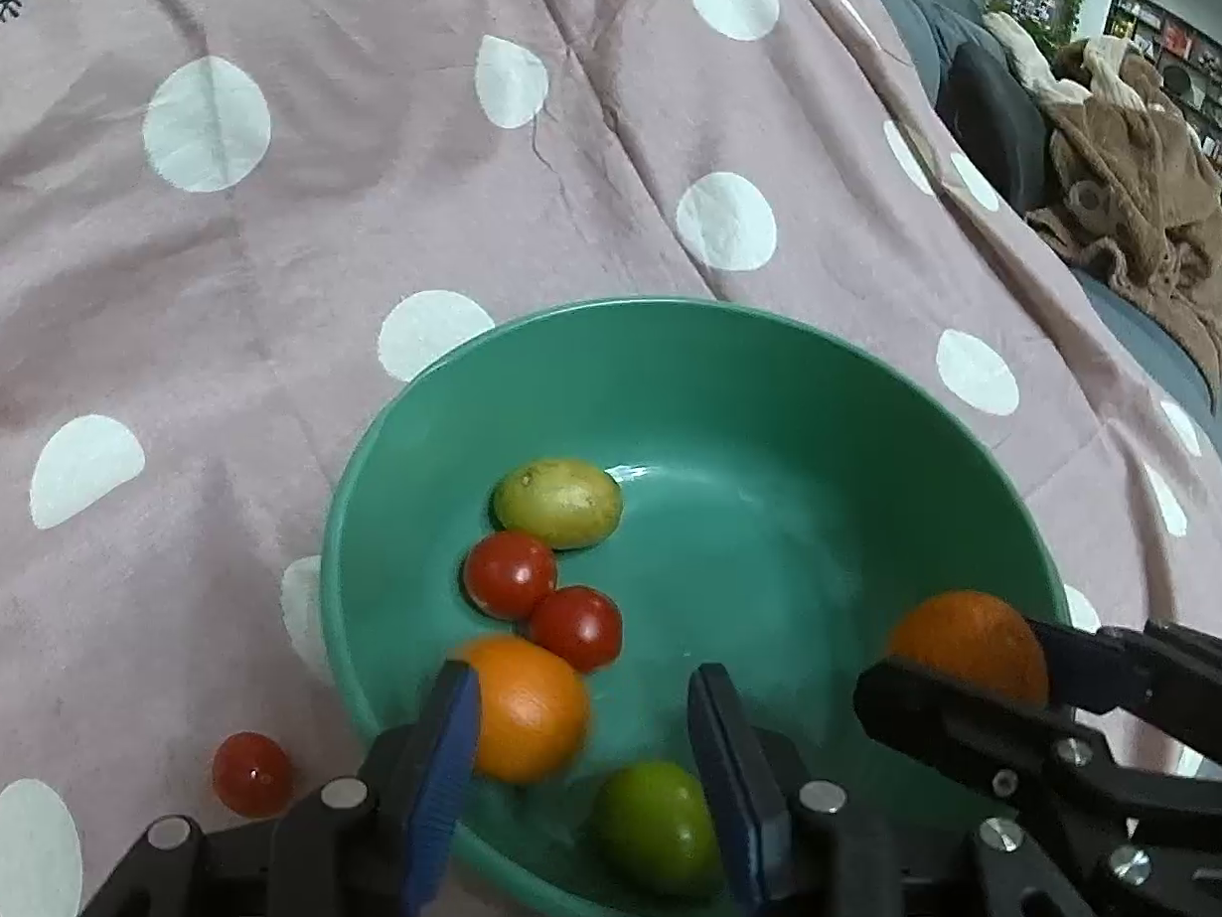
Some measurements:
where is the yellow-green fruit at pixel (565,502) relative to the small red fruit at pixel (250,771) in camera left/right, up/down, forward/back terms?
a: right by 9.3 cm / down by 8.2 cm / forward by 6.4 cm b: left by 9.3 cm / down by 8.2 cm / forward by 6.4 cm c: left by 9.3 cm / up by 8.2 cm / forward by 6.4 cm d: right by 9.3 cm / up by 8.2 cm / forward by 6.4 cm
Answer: d
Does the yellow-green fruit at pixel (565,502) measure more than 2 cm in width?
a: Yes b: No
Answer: a
